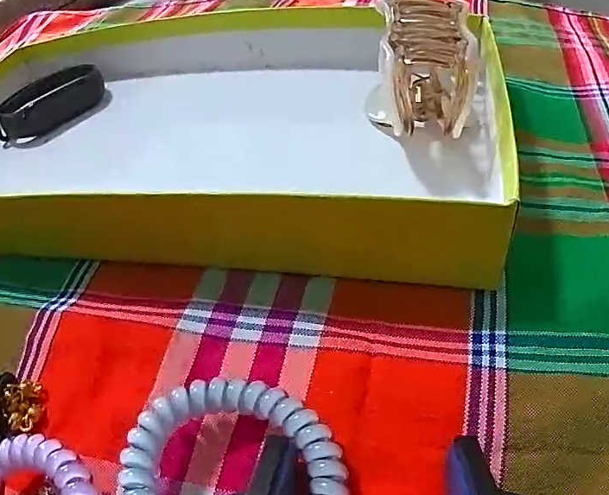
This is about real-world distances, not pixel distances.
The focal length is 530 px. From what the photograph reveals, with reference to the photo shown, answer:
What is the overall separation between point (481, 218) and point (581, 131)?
11.9 centimetres

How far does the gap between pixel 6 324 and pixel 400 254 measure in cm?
13.3

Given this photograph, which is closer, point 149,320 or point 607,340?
point 607,340

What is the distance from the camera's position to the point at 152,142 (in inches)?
9.04

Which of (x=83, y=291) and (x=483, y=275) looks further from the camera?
(x=83, y=291)

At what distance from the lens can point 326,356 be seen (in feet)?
0.467

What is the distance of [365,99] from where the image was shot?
23.5 cm

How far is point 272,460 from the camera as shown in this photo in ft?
0.331

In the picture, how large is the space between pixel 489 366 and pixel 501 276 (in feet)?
0.092

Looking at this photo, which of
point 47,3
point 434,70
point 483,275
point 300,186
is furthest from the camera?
point 47,3

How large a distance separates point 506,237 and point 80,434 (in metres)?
0.128

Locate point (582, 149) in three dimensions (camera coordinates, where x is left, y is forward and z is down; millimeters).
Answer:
(-116, 202, -45)

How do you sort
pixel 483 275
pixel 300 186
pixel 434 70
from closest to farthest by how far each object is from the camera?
pixel 483 275 < pixel 434 70 < pixel 300 186

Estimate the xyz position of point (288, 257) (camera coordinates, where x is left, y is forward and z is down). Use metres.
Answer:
(0.005, 0.158, 0.003)

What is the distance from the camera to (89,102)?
262 mm

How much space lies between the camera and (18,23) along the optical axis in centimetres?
41.2

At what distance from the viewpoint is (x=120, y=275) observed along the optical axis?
0.567 feet

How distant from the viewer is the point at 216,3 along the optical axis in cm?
36.2

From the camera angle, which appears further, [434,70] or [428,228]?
[434,70]

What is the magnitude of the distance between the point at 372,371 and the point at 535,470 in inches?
1.96

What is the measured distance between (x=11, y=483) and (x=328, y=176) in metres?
0.148

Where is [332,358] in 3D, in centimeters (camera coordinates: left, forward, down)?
(-0.7, 14.2, 3.0)

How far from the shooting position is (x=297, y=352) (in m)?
0.144
